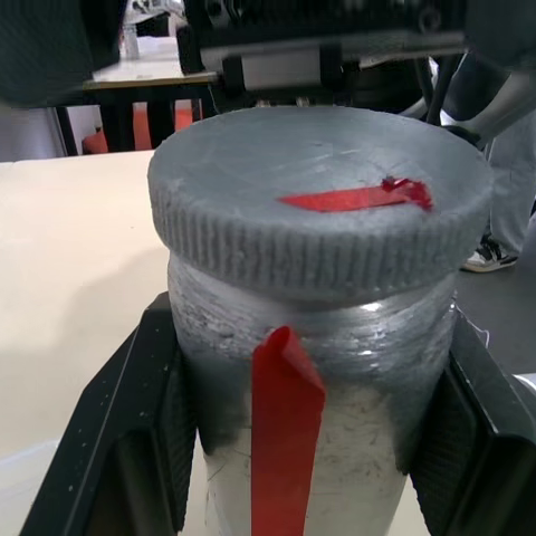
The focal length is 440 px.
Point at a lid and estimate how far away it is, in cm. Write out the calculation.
Location: (239, 162)
Edge pixels: (152, 203), (488, 203)
Span in pixels = 488 - 152 = 336 px
Actual span: about 4.5 cm
Distance from the camera = focal length * actual span / span in pixels = 440 * 4.5 / 336 = 5.9 cm
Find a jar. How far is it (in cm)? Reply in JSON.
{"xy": [319, 447], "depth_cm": 6.3}
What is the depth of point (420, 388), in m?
0.063
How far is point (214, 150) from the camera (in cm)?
6.6
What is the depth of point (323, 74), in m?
0.105
